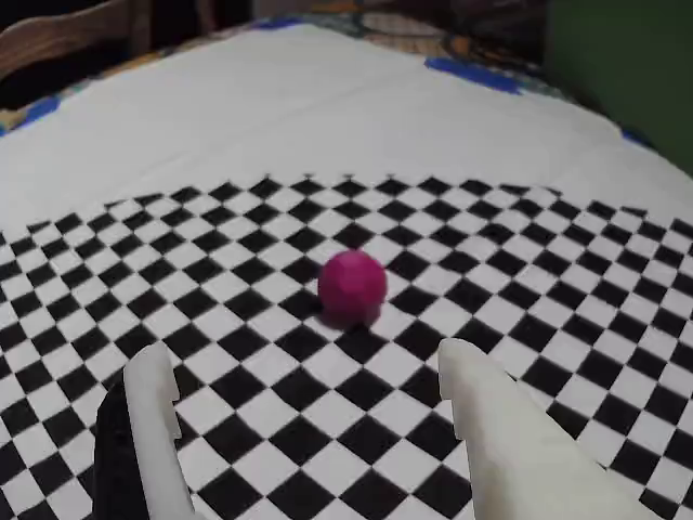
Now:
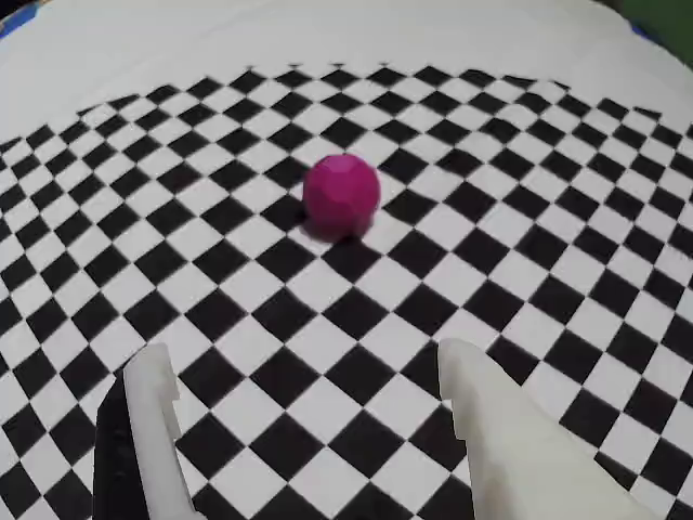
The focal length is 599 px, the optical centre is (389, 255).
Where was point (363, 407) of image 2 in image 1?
[371, 466]
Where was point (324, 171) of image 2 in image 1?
[336, 265]
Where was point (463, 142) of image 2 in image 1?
[463, 244]
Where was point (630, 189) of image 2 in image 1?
[616, 280]
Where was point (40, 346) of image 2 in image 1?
[70, 403]
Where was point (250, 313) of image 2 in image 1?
[269, 387]
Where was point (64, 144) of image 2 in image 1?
[92, 232]
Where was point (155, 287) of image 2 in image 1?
[182, 362]
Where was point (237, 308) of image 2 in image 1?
[258, 382]
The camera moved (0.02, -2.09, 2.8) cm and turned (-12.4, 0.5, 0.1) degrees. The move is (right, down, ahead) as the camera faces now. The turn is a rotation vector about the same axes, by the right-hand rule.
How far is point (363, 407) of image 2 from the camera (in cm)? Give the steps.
In image 1: (371, 466)
Lens distortion: too large to triangulate
Estimated depth ≈ 20.8 cm
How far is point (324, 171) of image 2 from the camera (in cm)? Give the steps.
In image 1: (336, 265)
Lens distortion: small
With the camera's turn undone = (336, 265) rotated by (12.4, -0.5, -0.1) degrees = (329, 134)
Disparity in y = 134 - 171 = -37 px
Pixels from centre = 134 - 255 = -121 px
Depth = (focal length × move down - pixels from centre × move ahead) / disparity = (599 × (-2.09) - (-121) × 2.8) / (-37) = (-1251.91 - (-338.8)) / (-37) = -913.11 / (-37) = 24.7 cm
